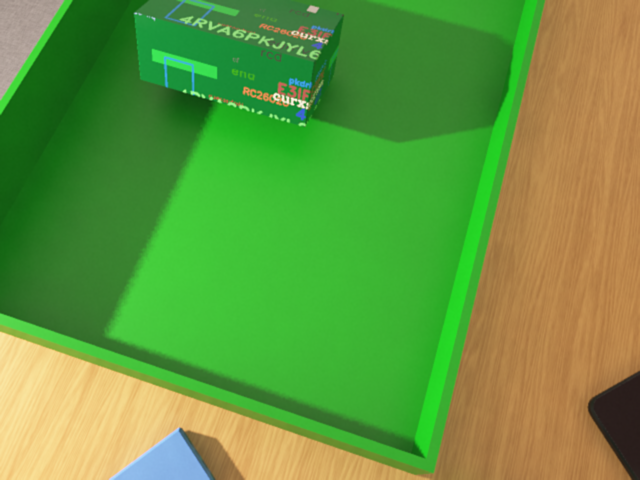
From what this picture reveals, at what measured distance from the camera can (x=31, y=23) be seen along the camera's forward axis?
1761 millimetres

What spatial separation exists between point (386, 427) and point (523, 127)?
30.8cm

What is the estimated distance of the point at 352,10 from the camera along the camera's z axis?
61.3 centimetres

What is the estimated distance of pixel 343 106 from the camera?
56.8cm

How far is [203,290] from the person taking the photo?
1.630 feet

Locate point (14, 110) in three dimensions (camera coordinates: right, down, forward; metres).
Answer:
(-0.251, -0.106, 0.489)

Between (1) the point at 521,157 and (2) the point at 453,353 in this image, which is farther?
(1) the point at 521,157

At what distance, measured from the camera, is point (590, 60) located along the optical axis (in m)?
0.597

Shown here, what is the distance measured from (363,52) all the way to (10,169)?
1.124 feet

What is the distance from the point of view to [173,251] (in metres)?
0.510

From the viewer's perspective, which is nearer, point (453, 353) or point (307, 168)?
point (453, 353)

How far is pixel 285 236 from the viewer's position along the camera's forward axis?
517 millimetres

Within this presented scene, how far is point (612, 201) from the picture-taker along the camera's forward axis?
1.765ft

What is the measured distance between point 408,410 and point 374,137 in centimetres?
24.7

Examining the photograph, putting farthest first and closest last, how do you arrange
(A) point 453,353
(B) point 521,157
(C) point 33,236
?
(B) point 521,157, (C) point 33,236, (A) point 453,353

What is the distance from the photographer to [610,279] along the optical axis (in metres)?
0.510

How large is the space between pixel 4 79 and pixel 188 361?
1.544m

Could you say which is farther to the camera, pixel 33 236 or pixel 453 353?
pixel 33 236

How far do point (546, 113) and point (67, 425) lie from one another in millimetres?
502

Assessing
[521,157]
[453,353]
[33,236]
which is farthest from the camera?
[521,157]

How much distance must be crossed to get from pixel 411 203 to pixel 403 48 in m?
0.172

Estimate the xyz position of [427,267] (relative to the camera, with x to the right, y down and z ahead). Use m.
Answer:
(0.092, 0.023, 0.508)

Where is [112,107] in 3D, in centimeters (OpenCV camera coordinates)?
(-19.6, -12.5, 56.4)
